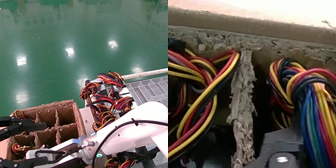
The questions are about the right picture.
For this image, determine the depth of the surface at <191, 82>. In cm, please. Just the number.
18.9
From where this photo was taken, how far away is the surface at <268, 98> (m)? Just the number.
0.192
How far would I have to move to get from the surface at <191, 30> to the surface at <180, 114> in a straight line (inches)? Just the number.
2.0
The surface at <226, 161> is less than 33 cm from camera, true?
yes
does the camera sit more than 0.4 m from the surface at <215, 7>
no
